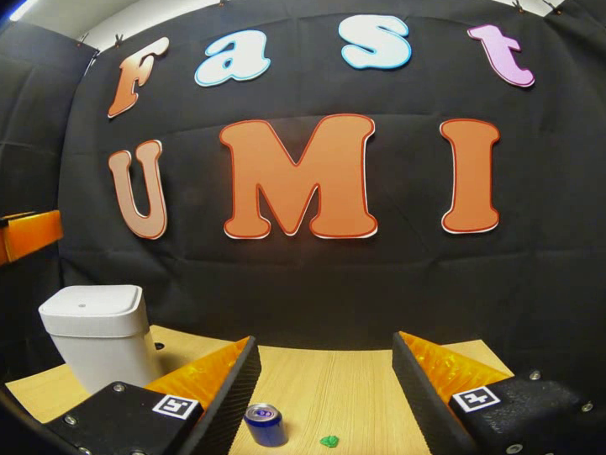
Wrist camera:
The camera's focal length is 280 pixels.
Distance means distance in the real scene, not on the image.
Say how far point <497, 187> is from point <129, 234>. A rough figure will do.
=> about 104 cm
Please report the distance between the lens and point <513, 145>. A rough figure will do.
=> about 51 cm
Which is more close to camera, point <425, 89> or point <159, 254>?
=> point <425, 89>
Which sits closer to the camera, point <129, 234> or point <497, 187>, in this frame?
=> point <497, 187>
